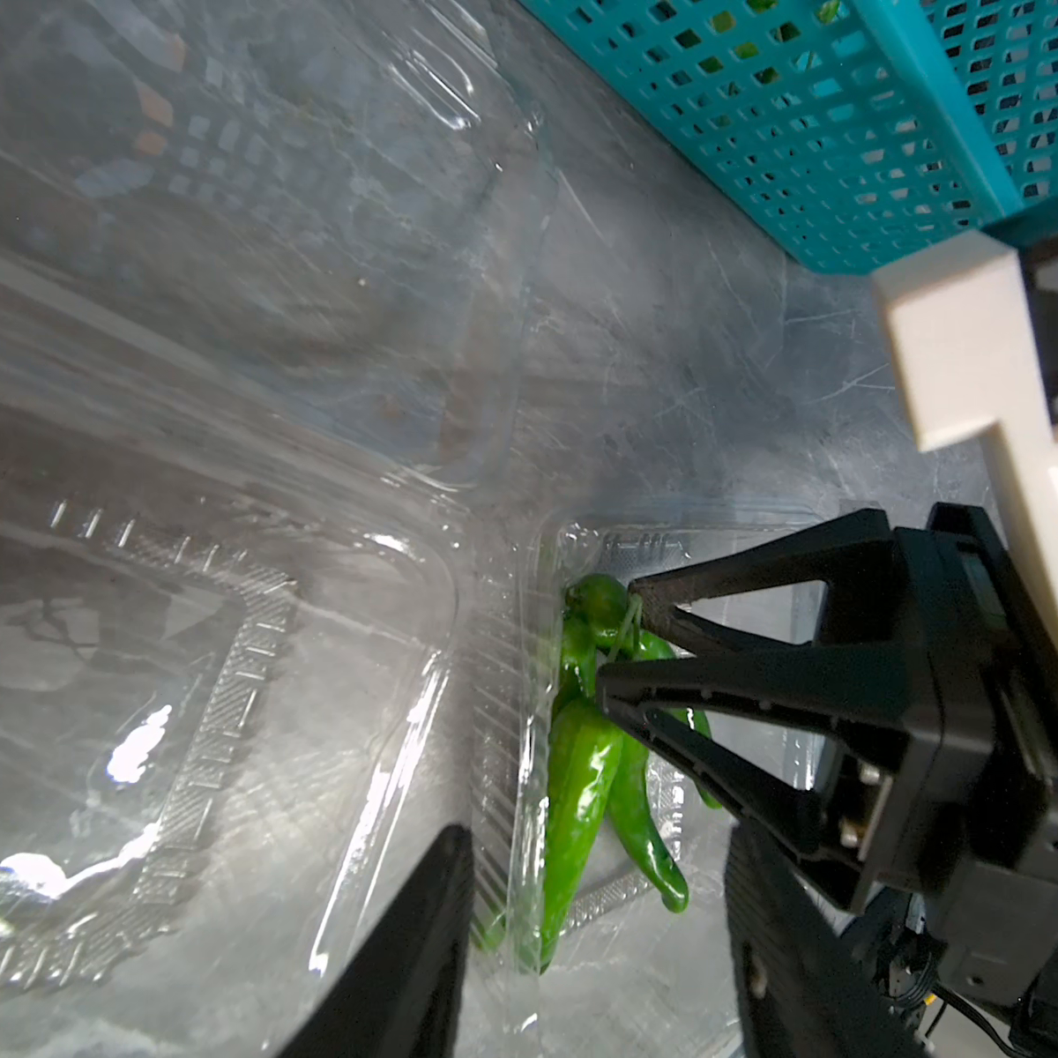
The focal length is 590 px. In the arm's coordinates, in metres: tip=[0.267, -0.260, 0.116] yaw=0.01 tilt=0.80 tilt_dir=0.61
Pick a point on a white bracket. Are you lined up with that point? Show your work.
White bracket: at (969, 346)
Where the gripper would land if it went straight down: (382, 694)
Offset right in the picture ≈ 0.058 m
Offset up in the picture ≈ 0.078 m
Picture right, in the arm's axes = (cos(yaw), sin(yaw)) = (cos(0.01), sin(0.01)) = (1.000, 0.010)
Picture up, in the arm's axes = (-sin(yaw), cos(yaw)) = (-0.010, 1.000)
Move = offset right × picture right + offset up × picture up = 0.058 × (1.000, 0.010) + 0.078 × (-0.010, 1.000) = (0.057, 0.079) m
Target = tip + move = (0.267, -0.260) + (0.057, 0.079) = (0.324, -0.181) m
Length of the move = √(0.057² + 0.079²) = 0.097 m
Lined up (within 0.02 m)? 0.097 ≥ 0.02, so no
